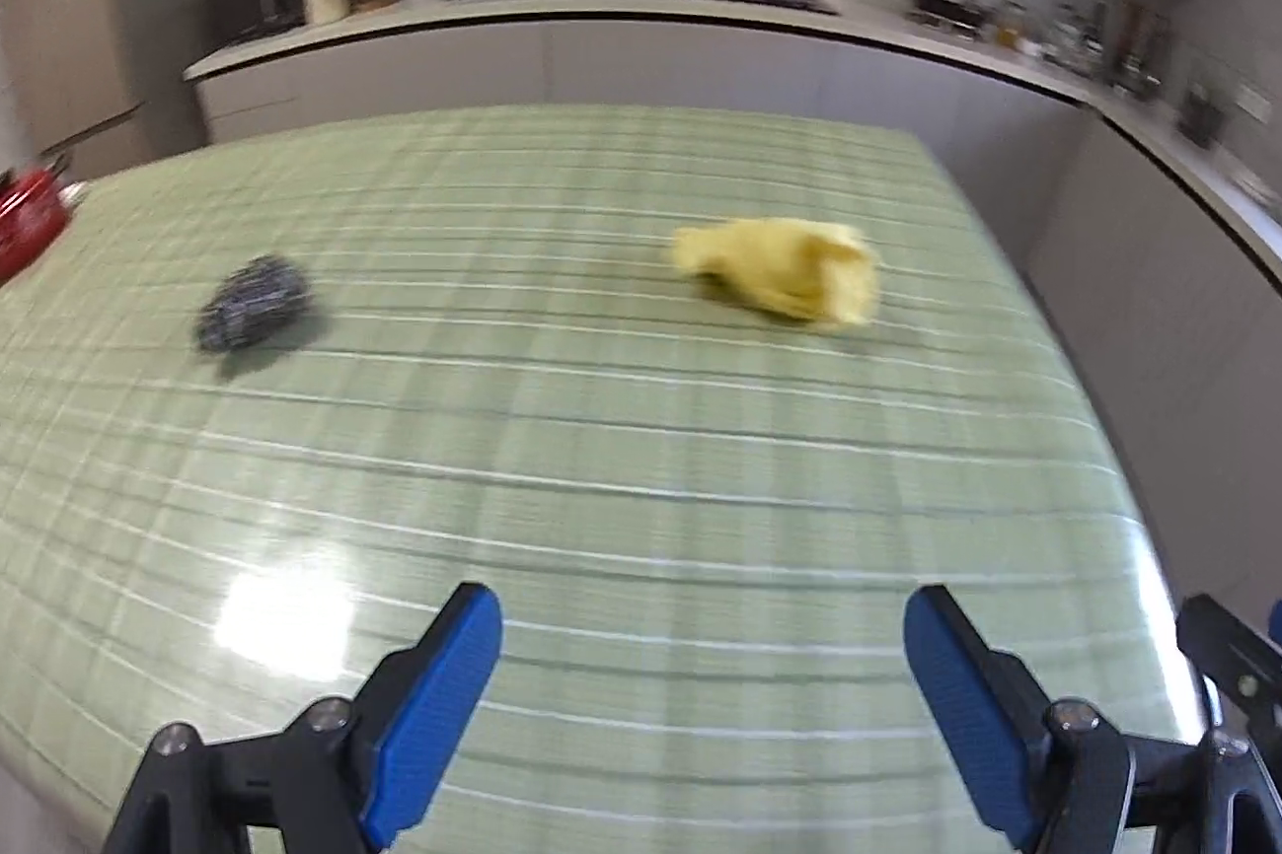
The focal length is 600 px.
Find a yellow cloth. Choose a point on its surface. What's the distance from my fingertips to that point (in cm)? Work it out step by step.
Where the fingertips would meet: at (694, 589), depth: about 13.1 cm
Yellow cloth: at (797, 268), depth: about 29.5 cm
Forward = object depth - fingertip depth = 29.5 - 13.1 = 16.4 cm
Right of the fingertips: about 5.2 cm
Down from the fingertips: about -11.8 cm
Straight-line distance = sqrt(forward^2 + right^2 + down^2) = sqrt(16.4^2 + 5.2^2 + (-11.8)^2) = 20.9 cm
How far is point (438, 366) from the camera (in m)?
0.28
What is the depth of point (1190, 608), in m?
0.12
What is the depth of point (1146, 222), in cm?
116.5
